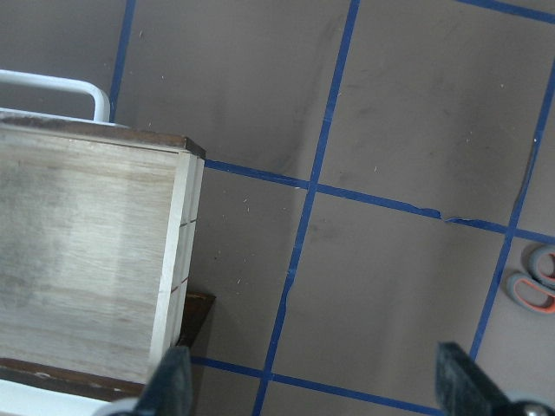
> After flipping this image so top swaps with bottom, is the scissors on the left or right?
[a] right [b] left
[a] right
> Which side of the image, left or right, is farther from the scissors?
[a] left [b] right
[a] left
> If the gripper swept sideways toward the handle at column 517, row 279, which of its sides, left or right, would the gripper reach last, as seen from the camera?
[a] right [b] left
[a] right
